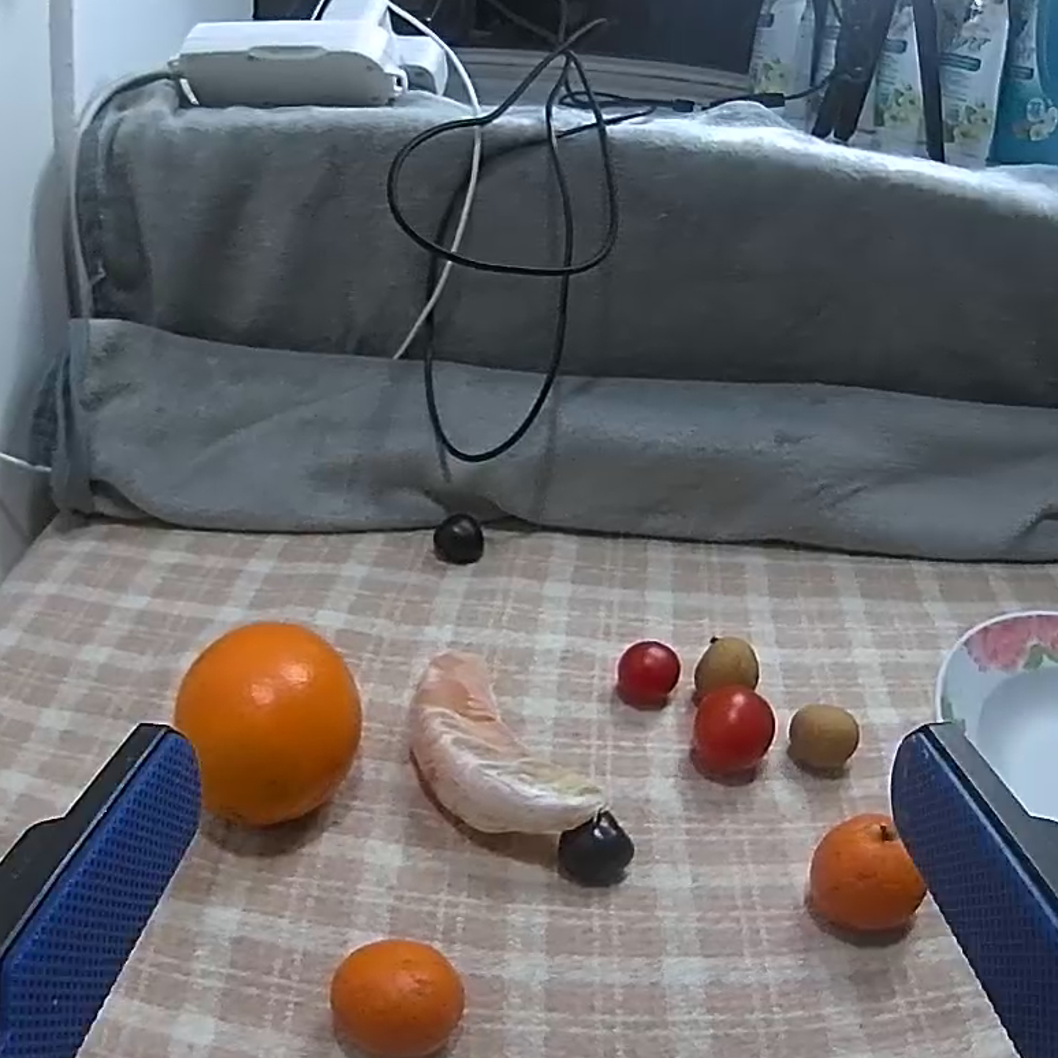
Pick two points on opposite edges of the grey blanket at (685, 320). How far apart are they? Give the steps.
Actual size ≈ 21.6 cm
Endpoints: (677, 536), (694, 120)
Apparent size = √((694 - 677)² + (536 - 120)²) = 416 px
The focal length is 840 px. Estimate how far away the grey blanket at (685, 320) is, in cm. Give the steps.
Distance = focal length · actual size / apparent size = 840 · 21.6 / 416 = 43.6 cm
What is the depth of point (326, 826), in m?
0.268
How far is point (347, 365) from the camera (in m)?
0.433
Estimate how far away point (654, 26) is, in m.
1.055
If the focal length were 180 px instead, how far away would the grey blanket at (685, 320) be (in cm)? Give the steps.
Distance = focal length · actual size / apparent size = 180 · 21.6 / 416 = 9.3 cm
